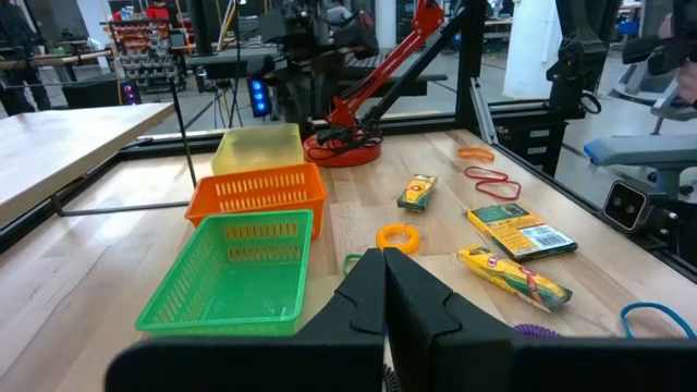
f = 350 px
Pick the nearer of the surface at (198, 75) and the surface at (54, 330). surface at (54, 330)
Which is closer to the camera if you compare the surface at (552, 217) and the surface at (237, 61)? surface at (552, 217)
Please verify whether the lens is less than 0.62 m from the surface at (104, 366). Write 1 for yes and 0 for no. 1
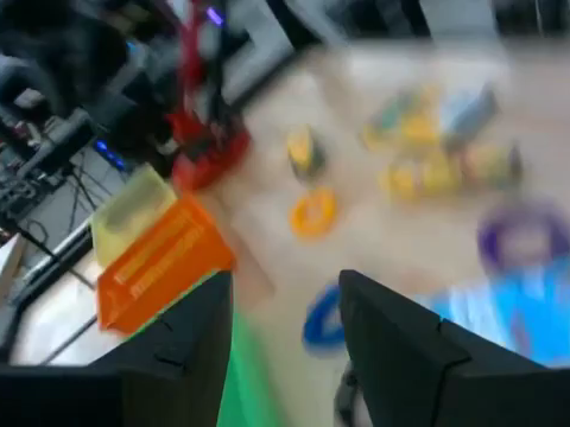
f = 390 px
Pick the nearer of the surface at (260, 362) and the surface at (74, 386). surface at (74, 386)
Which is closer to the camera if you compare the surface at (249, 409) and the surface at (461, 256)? surface at (249, 409)
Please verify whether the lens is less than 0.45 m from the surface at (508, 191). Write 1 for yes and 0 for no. 1
